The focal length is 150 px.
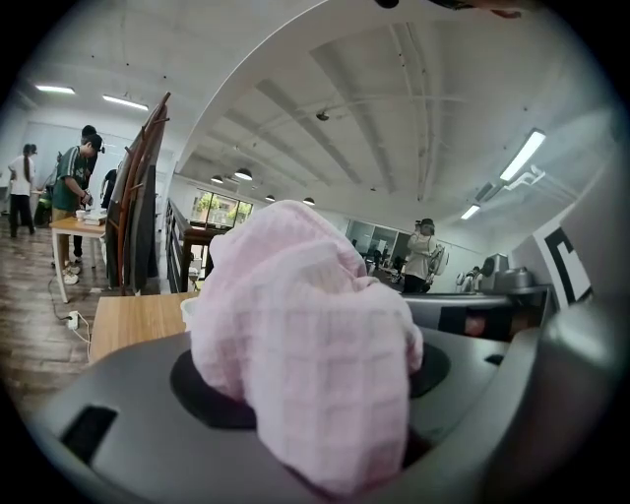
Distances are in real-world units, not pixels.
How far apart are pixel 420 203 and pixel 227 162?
7733 mm

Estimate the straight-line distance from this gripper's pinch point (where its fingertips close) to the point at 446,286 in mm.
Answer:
6267

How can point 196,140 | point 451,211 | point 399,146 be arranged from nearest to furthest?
point 196,140
point 399,146
point 451,211

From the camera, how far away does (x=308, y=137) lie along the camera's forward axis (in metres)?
3.567

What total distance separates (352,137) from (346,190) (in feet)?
9.886

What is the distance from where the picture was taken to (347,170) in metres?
4.972

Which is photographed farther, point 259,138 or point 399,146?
point 259,138

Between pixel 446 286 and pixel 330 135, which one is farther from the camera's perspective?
pixel 446 286

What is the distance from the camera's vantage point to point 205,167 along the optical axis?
15.465ft

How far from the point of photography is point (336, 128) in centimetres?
303.9

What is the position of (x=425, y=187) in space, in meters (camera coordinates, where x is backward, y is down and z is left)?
(-3.633, -1.864, -3.315)

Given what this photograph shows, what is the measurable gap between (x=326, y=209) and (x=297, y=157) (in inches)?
101.78

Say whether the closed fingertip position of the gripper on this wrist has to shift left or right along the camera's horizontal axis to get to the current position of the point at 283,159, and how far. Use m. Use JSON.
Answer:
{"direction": "left", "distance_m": 1.153}

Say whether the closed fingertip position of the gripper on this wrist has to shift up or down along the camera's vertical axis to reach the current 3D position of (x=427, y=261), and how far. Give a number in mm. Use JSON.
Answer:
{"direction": "down", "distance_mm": 104}

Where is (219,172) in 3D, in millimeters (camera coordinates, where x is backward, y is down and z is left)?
(-5201, -3248, 4013)

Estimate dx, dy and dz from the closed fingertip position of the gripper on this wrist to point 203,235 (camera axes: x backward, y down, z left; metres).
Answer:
(-0.553, -0.126, 0.584)

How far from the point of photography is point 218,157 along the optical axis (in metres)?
4.681

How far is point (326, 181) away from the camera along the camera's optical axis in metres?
6.344

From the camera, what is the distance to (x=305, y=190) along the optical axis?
7.007 metres

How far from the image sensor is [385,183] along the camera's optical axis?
4676 millimetres

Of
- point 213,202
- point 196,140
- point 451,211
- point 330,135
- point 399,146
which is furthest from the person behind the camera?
point 213,202

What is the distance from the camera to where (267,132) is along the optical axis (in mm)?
3556

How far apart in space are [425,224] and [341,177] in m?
4.847

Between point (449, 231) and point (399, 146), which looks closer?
point (399, 146)

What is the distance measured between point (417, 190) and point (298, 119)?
4.133m

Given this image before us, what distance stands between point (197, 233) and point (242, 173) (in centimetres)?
387.3

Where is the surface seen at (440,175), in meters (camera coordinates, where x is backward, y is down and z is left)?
(-2.954, -1.946, -3.295)
